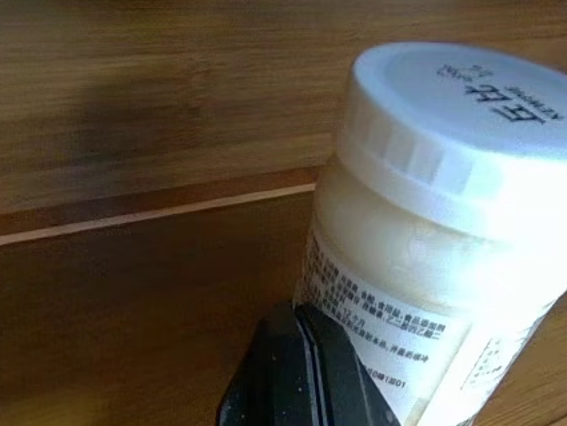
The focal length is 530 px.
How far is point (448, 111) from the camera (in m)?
0.081
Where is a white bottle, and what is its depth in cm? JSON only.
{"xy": [479, 164], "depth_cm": 8.0}
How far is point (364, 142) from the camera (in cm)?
8.3
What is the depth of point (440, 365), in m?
0.107
